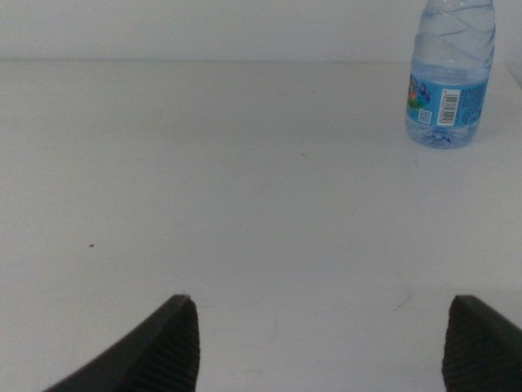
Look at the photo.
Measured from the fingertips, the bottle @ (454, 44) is 13.0 inches away.
